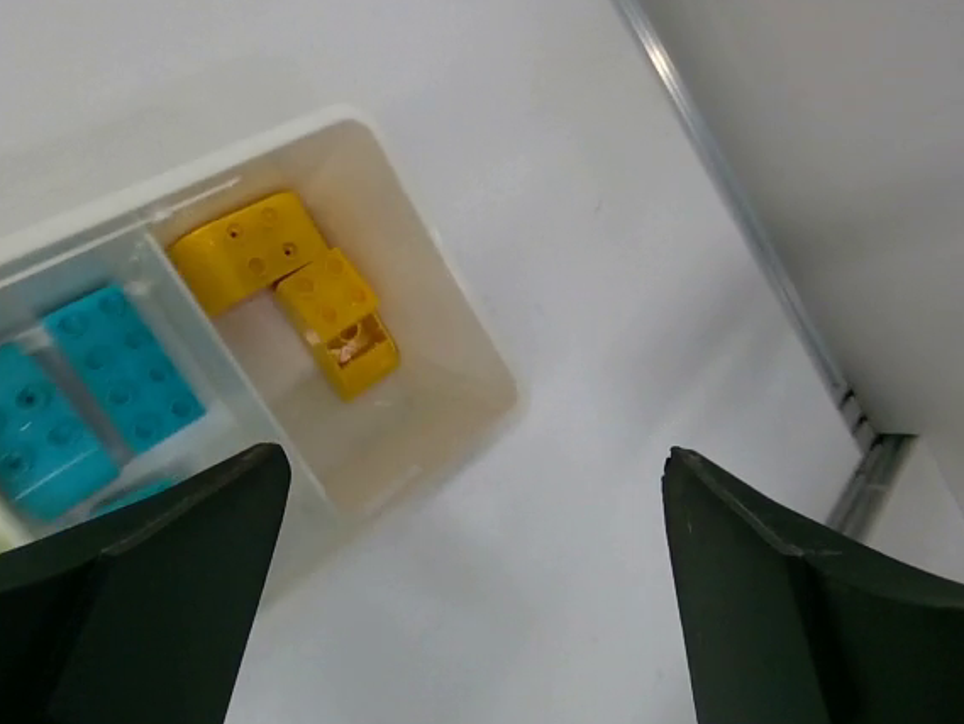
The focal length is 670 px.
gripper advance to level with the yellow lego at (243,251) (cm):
13.2
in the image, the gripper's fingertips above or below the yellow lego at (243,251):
below
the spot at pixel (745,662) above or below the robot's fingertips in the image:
below
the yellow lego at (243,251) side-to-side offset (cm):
left: 9.6
